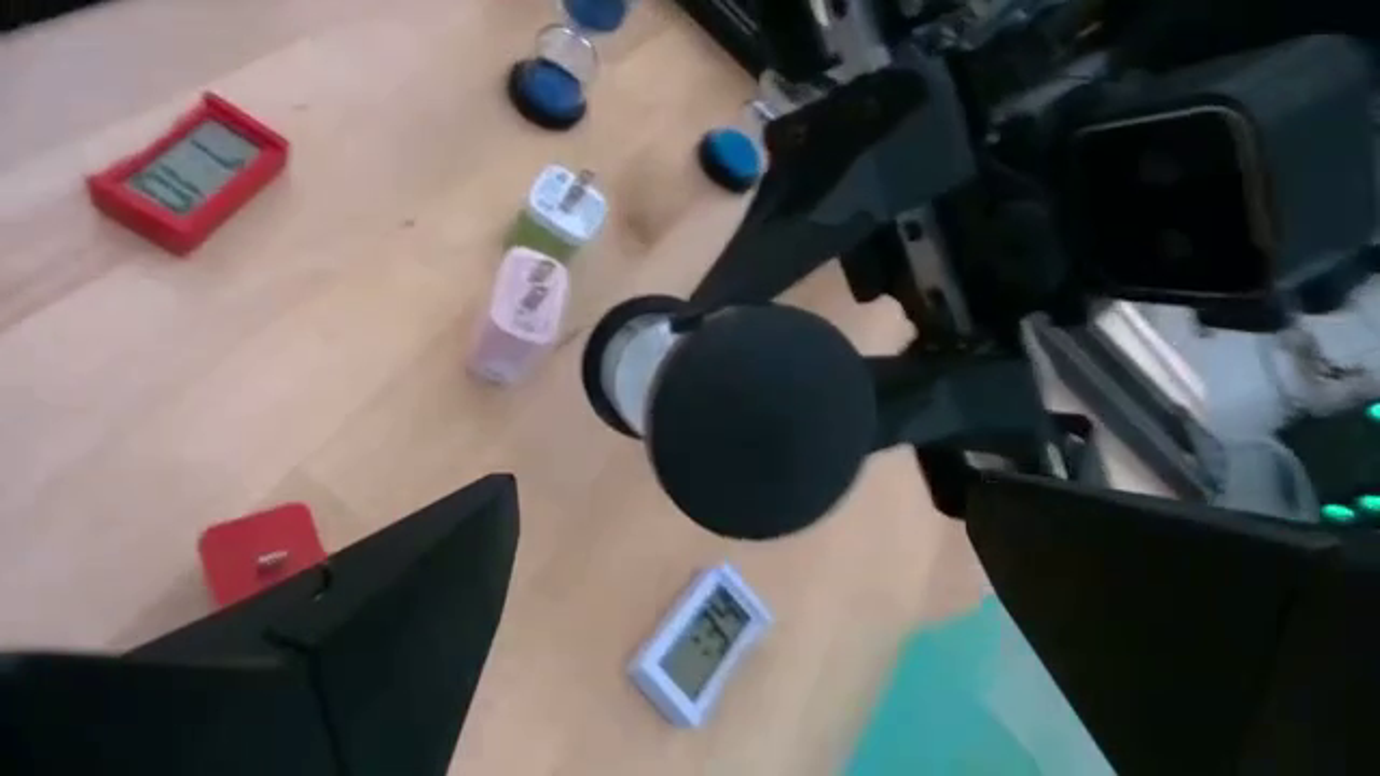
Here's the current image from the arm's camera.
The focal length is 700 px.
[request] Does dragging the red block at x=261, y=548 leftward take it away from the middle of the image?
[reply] yes
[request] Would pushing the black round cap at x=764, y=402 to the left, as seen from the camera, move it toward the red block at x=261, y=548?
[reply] yes
